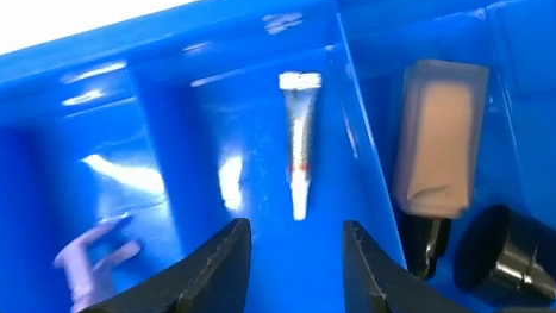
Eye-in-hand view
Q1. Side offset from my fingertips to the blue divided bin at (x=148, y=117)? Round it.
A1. Estimate: 6cm to the left.

